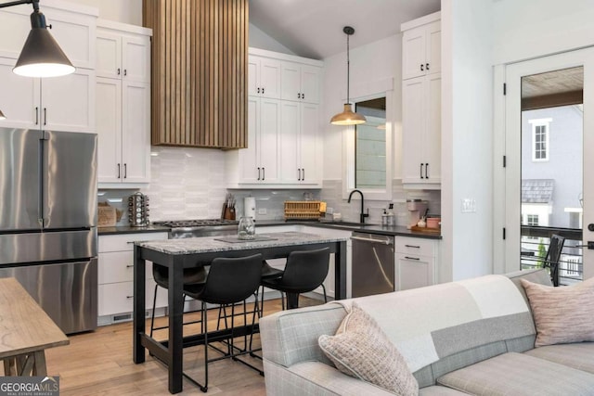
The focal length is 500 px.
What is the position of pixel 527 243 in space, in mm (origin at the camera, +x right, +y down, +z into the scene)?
(2081, 410, 4551)

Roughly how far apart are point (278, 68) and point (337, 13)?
96 centimetres

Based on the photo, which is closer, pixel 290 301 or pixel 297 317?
pixel 297 317

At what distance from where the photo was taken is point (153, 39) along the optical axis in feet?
16.9

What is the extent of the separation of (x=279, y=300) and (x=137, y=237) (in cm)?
183

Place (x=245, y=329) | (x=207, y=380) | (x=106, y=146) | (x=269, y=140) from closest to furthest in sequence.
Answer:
(x=207, y=380), (x=245, y=329), (x=106, y=146), (x=269, y=140)

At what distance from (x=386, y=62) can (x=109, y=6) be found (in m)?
3.04

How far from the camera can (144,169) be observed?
16.9ft

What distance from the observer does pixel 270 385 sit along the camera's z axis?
2.06 metres

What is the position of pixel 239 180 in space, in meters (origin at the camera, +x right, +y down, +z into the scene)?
(-0.66, -0.20, 5.82)

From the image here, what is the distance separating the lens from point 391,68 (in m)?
5.64

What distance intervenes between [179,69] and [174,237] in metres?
1.74

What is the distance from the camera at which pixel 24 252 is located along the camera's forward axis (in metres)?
4.18

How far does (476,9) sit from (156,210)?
383cm

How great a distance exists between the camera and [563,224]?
4.22 meters

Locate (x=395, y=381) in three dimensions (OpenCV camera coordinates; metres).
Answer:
(0.37, 0.68, 1.87)

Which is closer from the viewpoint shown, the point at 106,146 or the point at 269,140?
the point at 106,146

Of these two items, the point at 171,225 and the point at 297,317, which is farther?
the point at 171,225

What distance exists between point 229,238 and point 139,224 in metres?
1.77

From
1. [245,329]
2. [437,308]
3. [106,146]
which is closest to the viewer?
[437,308]

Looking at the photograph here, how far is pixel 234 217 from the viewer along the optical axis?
5895mm

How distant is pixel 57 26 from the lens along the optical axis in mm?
4477

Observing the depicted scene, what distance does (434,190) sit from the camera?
5152 mm
